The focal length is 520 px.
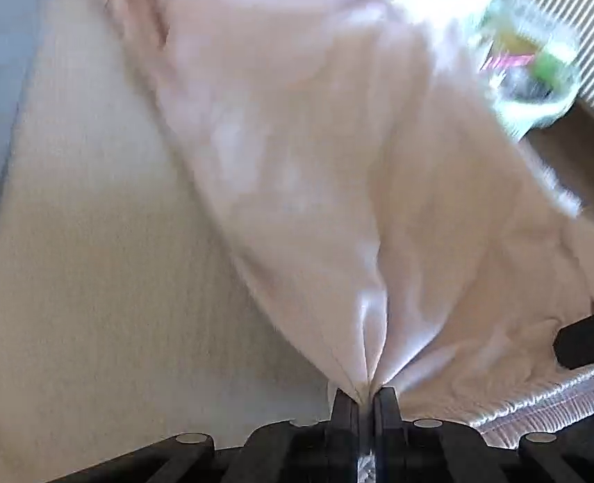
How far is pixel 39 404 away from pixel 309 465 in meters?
0.172

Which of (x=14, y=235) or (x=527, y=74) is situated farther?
(x=527, y=74)

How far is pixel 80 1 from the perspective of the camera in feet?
1.030

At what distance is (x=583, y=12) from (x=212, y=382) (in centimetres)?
70.1

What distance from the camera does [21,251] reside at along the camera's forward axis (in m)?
0.245

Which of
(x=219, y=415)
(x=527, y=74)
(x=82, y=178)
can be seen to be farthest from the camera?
(x=527, y=74)

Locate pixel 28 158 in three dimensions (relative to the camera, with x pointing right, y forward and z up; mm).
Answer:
(-152, 264, 48)

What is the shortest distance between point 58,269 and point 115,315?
0.130ft

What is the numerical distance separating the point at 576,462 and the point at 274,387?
0.168 metres

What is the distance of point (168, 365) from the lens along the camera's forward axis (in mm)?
233

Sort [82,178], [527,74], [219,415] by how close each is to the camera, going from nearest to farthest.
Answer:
[219,415]
[82,178]
[527,74]

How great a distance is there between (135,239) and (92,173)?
0.047 metres

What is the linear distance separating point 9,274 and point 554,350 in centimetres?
25.1

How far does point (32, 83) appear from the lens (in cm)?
28.2

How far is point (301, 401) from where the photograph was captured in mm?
227

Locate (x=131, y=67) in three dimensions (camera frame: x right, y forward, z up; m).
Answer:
(-0.103, 0.297, 0.107)

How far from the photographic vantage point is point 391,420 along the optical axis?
10.9 centimetres

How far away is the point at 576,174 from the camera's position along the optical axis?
837 mm

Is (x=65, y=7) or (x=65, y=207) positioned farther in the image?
(x=65, y=7)

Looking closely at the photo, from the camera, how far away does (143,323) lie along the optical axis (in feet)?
0.794

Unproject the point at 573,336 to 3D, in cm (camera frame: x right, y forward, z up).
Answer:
(9.2, 15.4, -3.1)

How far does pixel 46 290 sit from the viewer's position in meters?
0.241

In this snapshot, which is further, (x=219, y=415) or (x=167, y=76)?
(x=167, y=76)
